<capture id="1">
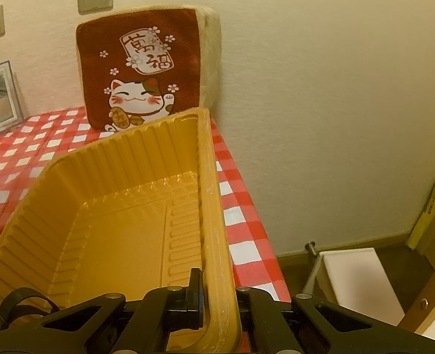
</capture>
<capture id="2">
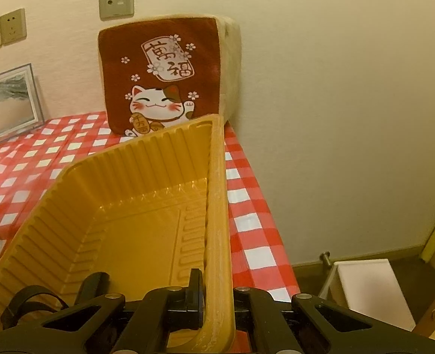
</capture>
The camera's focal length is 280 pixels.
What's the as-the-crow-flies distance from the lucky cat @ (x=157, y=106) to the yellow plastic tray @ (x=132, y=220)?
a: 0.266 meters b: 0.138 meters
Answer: a
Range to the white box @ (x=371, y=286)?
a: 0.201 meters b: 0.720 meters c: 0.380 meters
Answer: b
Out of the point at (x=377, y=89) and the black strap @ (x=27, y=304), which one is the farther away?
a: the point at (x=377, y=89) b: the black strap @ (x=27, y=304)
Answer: a
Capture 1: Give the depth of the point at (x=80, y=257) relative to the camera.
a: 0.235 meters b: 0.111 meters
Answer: a
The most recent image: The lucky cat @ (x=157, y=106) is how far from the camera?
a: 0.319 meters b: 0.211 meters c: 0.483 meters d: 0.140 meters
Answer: c
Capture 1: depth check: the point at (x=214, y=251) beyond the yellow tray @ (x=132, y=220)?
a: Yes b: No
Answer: b
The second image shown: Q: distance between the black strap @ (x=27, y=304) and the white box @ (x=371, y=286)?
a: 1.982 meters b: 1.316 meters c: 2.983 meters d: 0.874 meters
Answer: d
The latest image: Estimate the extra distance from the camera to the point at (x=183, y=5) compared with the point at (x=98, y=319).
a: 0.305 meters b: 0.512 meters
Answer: b
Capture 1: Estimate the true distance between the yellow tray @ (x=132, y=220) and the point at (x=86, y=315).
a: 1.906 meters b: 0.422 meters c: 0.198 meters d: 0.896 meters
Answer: c
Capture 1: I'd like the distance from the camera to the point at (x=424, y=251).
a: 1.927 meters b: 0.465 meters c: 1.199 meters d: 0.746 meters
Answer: c
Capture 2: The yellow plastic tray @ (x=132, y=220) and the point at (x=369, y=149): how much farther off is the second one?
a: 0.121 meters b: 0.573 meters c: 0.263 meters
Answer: b
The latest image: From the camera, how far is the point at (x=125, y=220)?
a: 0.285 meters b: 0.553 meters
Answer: a
